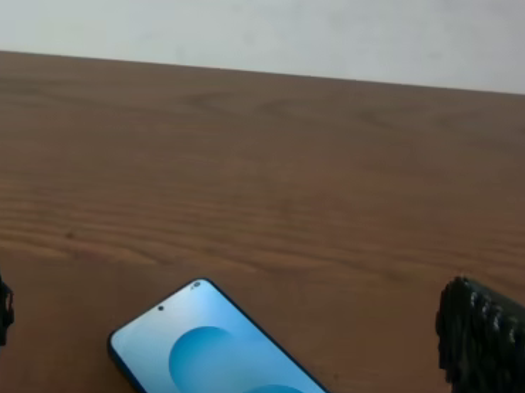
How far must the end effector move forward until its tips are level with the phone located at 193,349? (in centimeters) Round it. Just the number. 11
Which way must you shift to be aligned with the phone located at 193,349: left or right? left
